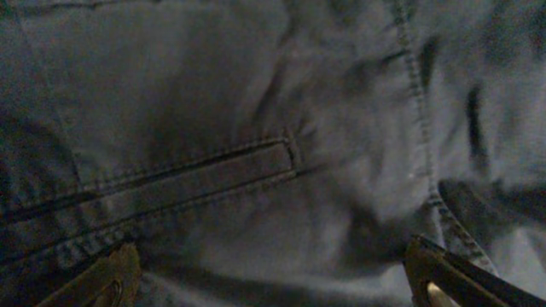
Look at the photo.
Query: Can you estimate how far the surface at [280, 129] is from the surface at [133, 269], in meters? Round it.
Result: 0.07 m
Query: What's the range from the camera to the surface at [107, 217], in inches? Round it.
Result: 4 in
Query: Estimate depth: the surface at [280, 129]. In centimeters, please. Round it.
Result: 11 cm
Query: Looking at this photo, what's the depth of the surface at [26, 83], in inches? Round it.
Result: 4 in
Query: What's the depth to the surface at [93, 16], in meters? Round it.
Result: 0.10 m
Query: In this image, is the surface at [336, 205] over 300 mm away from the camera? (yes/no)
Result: no
